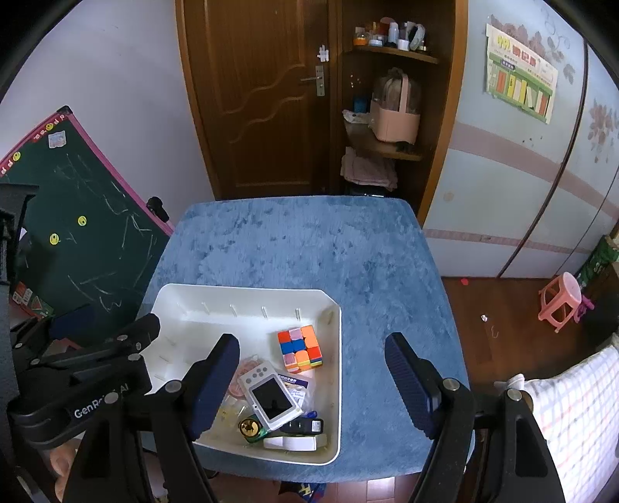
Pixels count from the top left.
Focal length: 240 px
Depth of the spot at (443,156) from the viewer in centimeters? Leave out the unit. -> 70.4
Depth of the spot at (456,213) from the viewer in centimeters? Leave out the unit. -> 92.7
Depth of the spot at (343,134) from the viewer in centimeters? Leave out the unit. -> 123.7
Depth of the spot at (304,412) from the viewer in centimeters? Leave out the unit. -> 29.2
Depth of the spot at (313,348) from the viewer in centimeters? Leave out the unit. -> 32.9
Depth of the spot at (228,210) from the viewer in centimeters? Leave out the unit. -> 62.4
